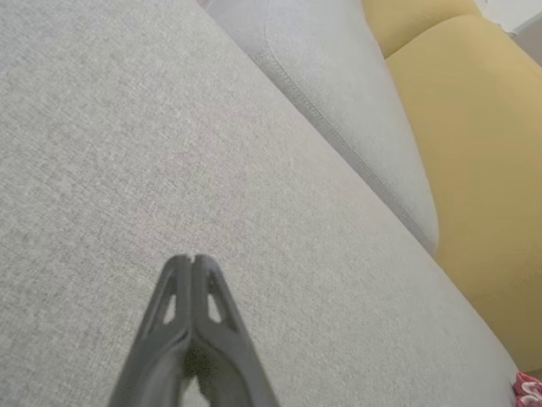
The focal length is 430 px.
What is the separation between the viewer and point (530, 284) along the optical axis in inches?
32.28

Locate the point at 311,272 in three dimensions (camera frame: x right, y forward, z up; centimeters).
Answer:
(2.5, 27.8, -4.4)

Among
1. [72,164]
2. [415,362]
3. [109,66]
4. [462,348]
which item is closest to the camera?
[72,164]

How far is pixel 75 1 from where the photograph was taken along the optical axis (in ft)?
0.747

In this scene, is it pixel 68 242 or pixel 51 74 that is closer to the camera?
pixel 68 242

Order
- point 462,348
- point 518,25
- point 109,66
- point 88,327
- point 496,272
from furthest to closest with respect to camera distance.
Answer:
point 518,25 > point 496,272 > point 462,348 > point 109,66 > point 88,327

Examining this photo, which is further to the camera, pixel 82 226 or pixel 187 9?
pixel 187 9

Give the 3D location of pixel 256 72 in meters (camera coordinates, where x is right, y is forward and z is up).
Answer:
(-0.015, 0.408, 0.122)

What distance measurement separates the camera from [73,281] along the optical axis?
146 millimetres

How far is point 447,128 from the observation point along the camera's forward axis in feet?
3.952

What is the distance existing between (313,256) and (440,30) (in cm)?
155.5

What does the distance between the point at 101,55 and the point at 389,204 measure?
0.648 meters

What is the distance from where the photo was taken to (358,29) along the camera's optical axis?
122.3cm

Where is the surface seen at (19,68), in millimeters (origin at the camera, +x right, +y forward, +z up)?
(-108, 171, 60)

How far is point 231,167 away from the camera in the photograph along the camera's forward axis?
0.264 meters

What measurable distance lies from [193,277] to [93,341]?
0.077 metres

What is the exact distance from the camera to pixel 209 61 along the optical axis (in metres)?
0.324

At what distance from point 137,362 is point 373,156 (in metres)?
0.720

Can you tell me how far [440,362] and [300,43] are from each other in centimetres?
52.1

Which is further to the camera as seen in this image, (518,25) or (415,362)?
(518,25)

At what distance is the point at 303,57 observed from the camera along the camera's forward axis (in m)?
0.697

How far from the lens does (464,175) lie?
3.434 ft

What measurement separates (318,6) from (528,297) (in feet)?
2.270
